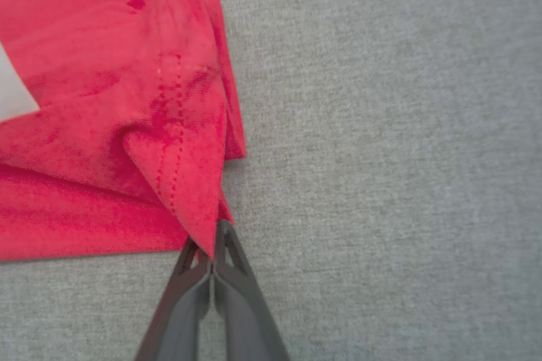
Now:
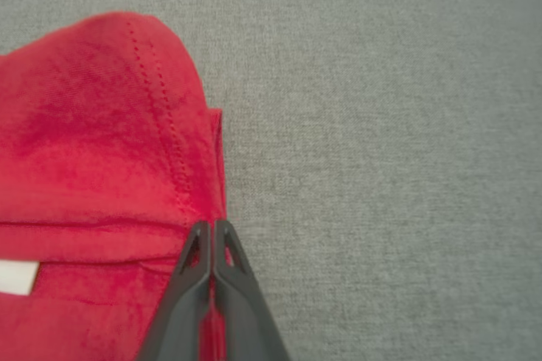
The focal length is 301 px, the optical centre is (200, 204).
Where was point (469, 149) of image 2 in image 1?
out of view
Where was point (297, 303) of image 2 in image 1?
[257, 1]
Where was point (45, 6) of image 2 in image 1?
out of view
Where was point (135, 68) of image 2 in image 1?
out of view
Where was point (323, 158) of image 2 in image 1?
out of view
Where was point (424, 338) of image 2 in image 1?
[367, 9]
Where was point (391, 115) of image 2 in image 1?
out of view
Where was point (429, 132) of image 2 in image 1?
out of view
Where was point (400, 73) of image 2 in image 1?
out of view
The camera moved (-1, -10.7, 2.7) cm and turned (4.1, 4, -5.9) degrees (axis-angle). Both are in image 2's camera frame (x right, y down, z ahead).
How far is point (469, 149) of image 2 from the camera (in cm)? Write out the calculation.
Match in image 1: out of view, so can't triangulate
Depth by eye ≈ 12.6 cm
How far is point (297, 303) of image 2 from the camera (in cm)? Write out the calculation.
Match in image 1: (257, 1)
Lens distortion: small
With the camera's turn undone = (257, 1) rotated by (-4.1, -4, 5.9) degrees = (252, 39)
Disparity in y = 39 − 303 = -264 px
Pixels from centre = 39 − 204 = -165 px
Depth = (focal length × move down − pixels from centre × move ahead) / disparity = (301 × (-10.7) − (-165) × 2.7) / (-264) = (-3220.7 − (-445.5)) / (-264) = -2775.2 / (-264) = 10.5 cm
